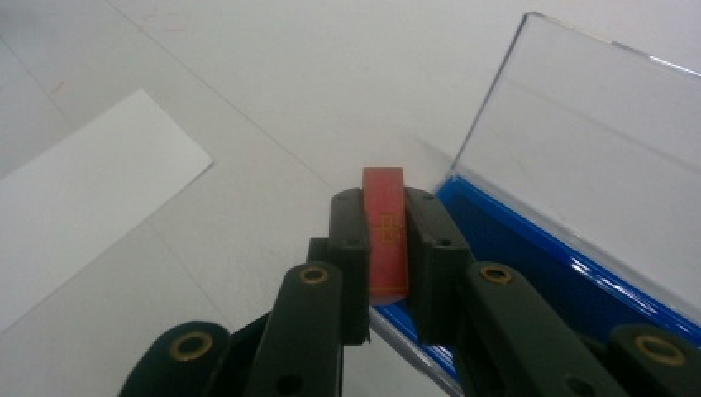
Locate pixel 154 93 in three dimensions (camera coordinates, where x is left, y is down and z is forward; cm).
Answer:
(14.9, -8.0, 27.3)

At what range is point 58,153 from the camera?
25.3cm

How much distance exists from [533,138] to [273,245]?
0.169 metres

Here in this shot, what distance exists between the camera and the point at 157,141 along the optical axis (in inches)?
9.80

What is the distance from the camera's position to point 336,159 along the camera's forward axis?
22.6 centimetres

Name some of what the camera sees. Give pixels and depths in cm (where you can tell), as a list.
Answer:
- raised clear lid (596, 166)
- small red block (386, 234): 9.3 cm
- blue case (529, 255): 17.1 cm

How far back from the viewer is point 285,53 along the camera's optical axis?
11.01 inches

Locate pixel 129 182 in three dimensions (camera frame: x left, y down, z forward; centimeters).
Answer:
(14.4, -1.0, 23.4)

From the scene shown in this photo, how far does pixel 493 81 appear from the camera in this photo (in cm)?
24.5

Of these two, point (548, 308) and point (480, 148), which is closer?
point (548, 308)

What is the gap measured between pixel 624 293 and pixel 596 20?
0.219 metres

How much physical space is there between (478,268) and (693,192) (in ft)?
0.658

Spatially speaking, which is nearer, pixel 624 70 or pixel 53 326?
pixel 53 326

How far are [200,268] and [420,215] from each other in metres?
0.154

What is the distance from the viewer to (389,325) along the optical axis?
0.535 ft

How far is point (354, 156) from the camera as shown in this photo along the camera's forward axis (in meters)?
0.226

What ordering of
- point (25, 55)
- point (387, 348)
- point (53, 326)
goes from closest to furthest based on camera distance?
point (387, 348) → point (53, 326) → point (25, 55)

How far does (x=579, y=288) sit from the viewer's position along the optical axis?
0.531 feet
